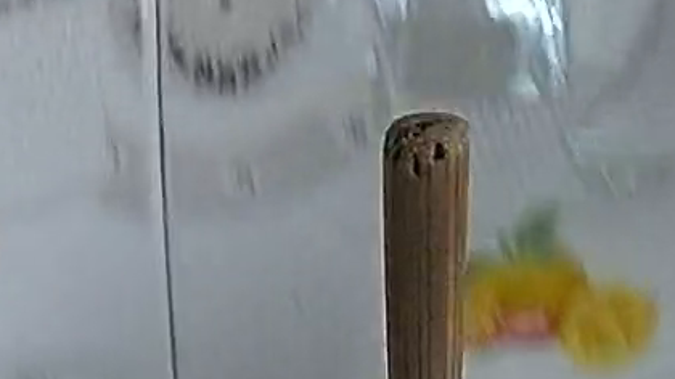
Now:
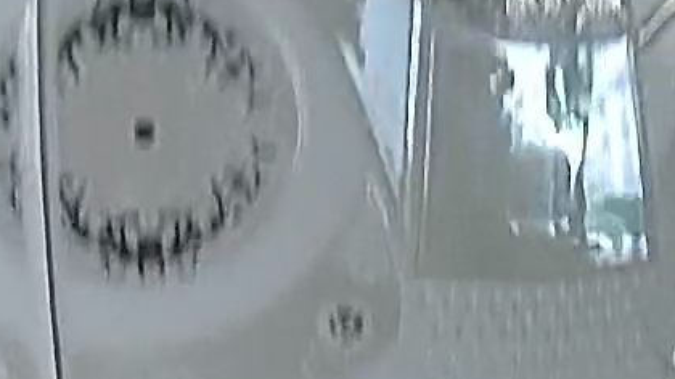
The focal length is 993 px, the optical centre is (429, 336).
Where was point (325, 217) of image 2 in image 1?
[344, 58]
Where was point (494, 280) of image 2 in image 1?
[456, 104]
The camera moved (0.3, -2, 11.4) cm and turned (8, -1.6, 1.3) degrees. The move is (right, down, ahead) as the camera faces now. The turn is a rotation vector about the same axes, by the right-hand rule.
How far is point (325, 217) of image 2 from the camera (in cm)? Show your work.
In image 1: (344, 58)
Lens distortion: too large to triangulate
Estimated depth ≈ 22.6 cm
